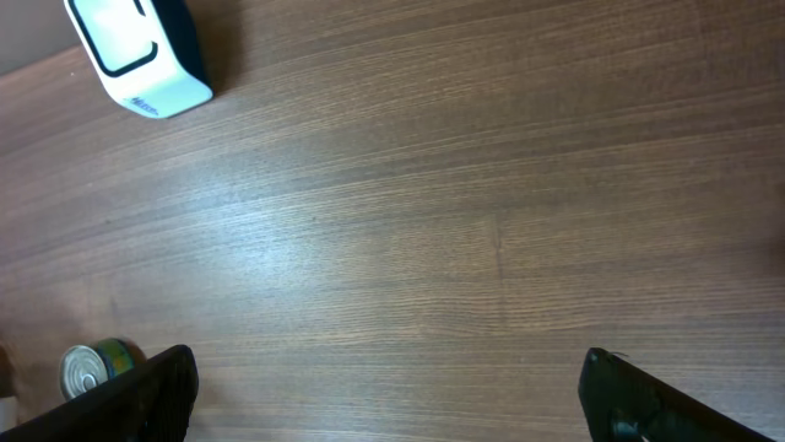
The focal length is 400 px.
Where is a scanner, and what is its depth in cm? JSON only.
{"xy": [136, 55], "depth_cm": 36.8}
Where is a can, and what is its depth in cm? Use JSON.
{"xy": [92, 370], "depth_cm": 43.1}
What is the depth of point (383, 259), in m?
0.369
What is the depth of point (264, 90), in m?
0.406
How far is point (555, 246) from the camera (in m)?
0.327
